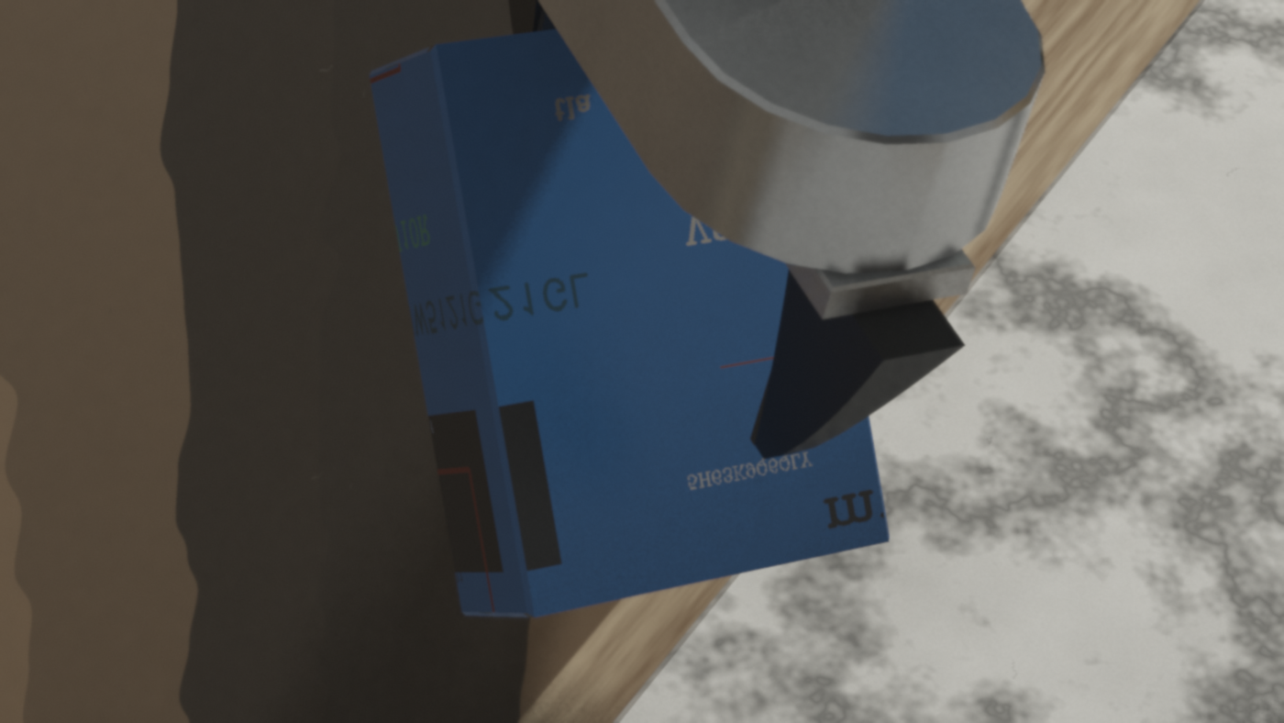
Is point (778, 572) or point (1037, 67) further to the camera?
point (778, 572)

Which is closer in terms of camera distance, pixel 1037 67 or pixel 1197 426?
pixel 1037 67

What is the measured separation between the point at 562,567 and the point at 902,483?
0.34m

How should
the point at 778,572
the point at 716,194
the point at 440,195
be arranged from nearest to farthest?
the point at 716,194 → the point at 440,195 → the point at 778,572

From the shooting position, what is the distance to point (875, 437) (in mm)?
837

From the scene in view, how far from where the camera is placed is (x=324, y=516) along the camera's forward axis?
151.1cm

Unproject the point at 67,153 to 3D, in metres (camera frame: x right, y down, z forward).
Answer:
(-0.207, -0.075, 1.148)

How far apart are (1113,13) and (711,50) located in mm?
2045

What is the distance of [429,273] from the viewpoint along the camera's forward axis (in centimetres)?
51.4

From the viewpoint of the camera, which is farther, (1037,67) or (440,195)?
(440,195)

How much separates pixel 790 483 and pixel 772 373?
46mm

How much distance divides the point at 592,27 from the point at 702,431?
8.3 centimetres

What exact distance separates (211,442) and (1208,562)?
639 millimetres

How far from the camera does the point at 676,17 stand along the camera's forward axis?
1.431 feet

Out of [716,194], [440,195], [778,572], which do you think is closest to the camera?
[716,194]

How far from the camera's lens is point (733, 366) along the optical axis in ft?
1.70

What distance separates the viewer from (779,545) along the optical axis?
518mm

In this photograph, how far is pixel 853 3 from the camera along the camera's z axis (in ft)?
1.47

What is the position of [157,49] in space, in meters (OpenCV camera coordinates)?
(-0.178, -0.115, 1.171)

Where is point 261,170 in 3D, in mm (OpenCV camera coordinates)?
(-154, -78, 1290)

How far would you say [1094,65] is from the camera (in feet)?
7.84

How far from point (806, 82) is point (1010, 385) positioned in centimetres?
43.3

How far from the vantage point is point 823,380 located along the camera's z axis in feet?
1.51
